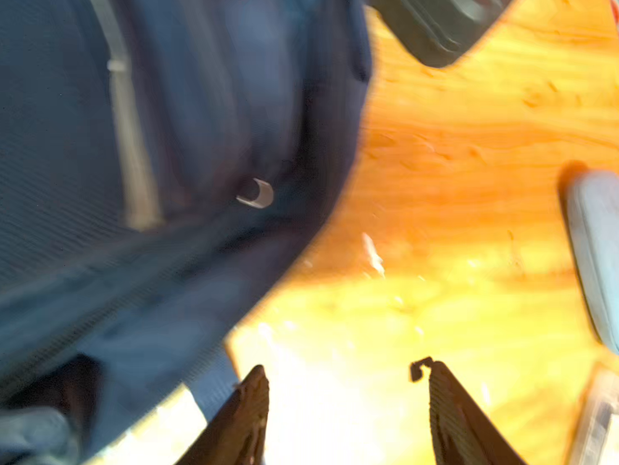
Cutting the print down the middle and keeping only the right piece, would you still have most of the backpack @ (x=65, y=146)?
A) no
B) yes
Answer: A)
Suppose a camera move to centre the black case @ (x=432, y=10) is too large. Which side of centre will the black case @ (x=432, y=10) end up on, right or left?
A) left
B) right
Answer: A)
